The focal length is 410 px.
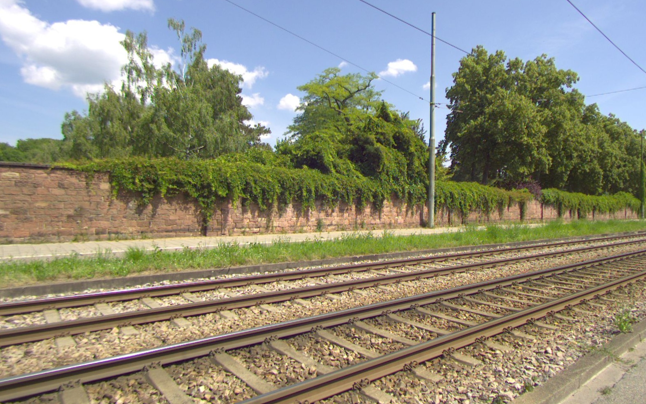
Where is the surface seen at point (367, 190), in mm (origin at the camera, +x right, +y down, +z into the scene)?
(2148, -532, 19439)

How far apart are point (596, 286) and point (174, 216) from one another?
1198 centimetres

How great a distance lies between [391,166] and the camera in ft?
67.6

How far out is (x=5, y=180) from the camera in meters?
11.1

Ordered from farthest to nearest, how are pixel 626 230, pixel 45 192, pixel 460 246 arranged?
pixel 626 230 > pixel 460 246 > pixel 45 192

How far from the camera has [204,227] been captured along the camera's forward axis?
1441 cm

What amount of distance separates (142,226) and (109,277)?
6.30m

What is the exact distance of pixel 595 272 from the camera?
983cm

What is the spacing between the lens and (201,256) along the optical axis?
8836 mm

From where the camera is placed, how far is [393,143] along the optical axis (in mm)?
21788

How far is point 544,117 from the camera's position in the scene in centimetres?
3630

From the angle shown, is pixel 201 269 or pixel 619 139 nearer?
pixel 201 269

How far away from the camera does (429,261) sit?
11443mm

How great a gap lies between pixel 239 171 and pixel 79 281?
8.35 meters

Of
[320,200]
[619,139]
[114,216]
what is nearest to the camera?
[114,216]

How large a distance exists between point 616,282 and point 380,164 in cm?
1300

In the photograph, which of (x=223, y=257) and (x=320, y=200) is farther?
(x=320, y=200)

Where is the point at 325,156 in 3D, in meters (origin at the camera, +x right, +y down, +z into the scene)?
(0.12, -1.94, 18.16)

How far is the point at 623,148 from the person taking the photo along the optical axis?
58053 mm

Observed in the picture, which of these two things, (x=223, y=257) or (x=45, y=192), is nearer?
(x=223, y=257)

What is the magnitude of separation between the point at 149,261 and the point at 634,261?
13346 mm

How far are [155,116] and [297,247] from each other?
68.6ft

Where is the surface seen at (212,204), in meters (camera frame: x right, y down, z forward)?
(-3.82, 0.08, 14.39)
